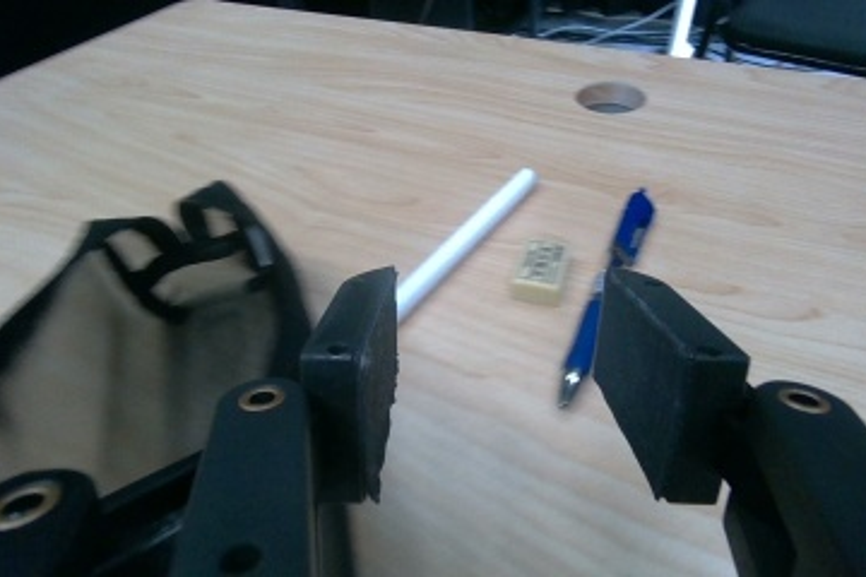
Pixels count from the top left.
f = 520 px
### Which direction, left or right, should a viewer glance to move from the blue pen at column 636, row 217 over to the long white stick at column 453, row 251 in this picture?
Left.

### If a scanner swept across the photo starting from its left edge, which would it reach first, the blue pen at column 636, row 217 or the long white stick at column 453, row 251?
The long white stick.

